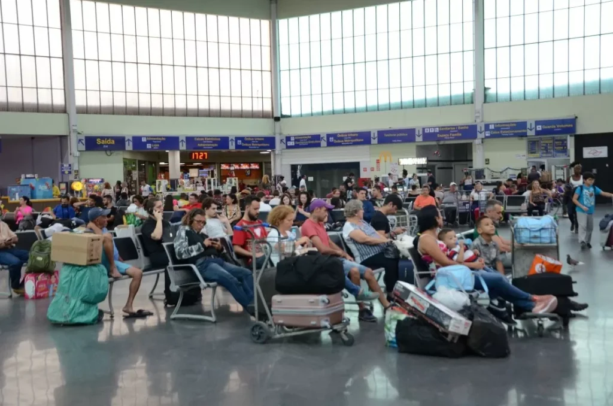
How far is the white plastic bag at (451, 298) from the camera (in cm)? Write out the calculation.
Opposite edges: (437, 288), (469, 305)
Real size ~ 32.0 cm
Size in the image = sqrt((469 - 437)**2 + (305 - 288)**2) = 36 px
Focal length ~ 660 px
Depth = focal length * real size / size in the image = 660 * 32.0 / 36 = 586.7 cm
